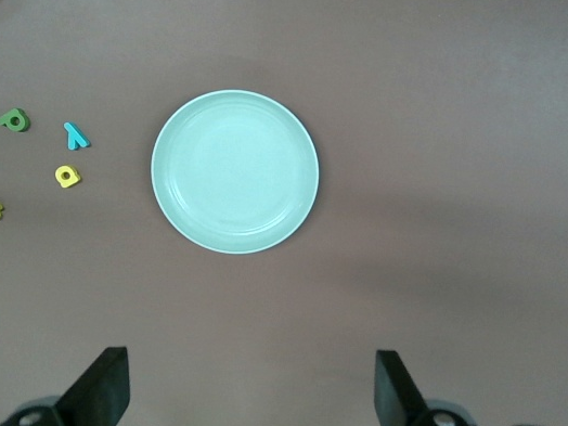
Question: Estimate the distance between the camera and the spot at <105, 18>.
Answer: approximately 473 millimetres

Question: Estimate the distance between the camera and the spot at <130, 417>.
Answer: approximately 636 millimetres

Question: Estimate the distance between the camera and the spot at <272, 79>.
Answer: approximately 492 millimetres

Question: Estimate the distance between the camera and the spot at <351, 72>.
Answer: approximately 489 millimetres

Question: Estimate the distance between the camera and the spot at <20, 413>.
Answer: approximately 105 millimetres

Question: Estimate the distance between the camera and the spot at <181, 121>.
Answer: approximately 488 millimetres

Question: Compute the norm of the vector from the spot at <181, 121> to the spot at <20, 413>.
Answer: approximately 417 millimetres

